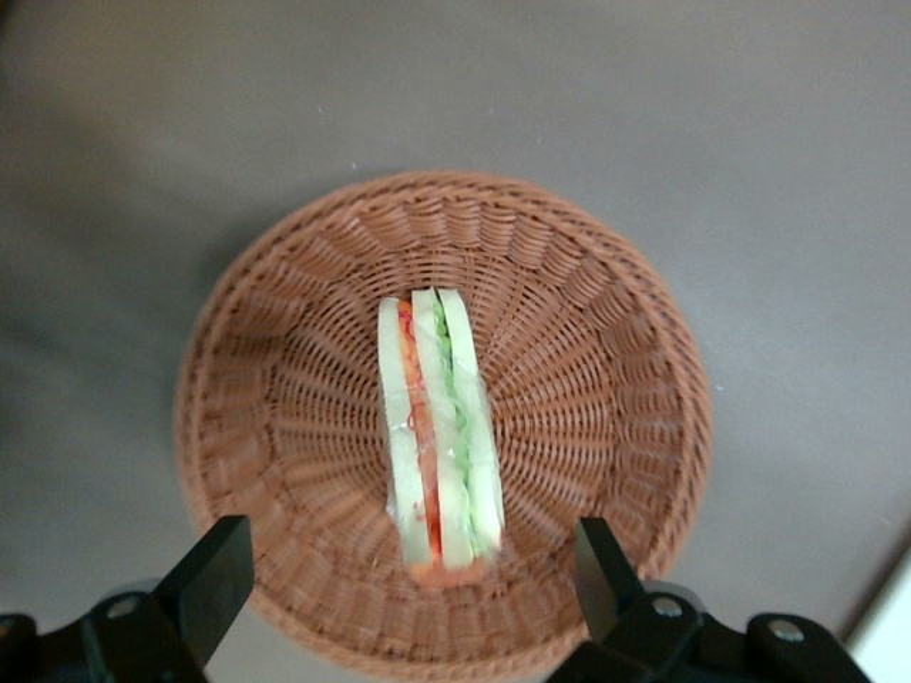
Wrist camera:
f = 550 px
Prompt: Point to the basket.
Response: column 598, row 342

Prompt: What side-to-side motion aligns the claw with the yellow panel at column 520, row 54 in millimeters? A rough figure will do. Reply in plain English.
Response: This photo doesn't show any yellow panel.

